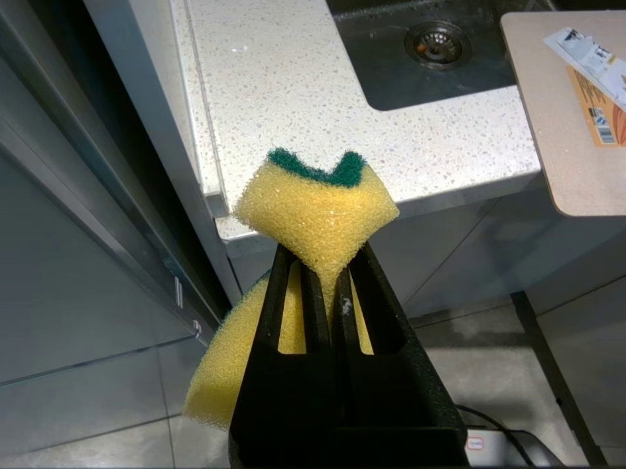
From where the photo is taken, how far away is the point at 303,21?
46.5cm

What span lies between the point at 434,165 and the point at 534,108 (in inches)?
4.77

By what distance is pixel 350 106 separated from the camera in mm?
419

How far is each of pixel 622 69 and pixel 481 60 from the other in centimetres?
33.4

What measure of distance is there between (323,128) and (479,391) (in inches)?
39.30

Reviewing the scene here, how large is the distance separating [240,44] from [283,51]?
0.046 m

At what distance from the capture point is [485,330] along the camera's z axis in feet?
3.990

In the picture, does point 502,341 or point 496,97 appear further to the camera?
point 502,341

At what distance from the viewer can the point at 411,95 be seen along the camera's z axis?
707 millimetres

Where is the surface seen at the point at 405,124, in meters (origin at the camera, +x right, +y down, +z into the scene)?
(0.087, -0.104, 0.412)

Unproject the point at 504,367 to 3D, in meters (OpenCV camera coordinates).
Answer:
(0.514, 0.359, 1.174)

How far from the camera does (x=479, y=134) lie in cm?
41.1

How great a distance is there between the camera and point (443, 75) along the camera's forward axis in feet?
2.422

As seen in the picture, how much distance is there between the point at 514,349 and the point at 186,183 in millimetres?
1153

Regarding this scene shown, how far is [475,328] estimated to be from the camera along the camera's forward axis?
1.219 meters

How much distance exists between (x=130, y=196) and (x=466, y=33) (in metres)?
0.731

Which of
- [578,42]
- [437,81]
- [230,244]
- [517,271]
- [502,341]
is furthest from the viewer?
[502,341]

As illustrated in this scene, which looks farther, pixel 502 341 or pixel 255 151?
pixel 502 341

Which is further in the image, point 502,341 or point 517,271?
point 502,341

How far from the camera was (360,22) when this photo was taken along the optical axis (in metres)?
0.781

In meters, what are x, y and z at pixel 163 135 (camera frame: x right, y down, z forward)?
(-0.087, -0.058, 0.249)

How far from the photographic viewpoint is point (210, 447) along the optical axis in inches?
42.70

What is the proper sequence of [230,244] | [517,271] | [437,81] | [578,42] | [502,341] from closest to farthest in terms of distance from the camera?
1. [230,244]
2. [578,42]
3. [437,81]
4. [517,271]
5. [502,341]
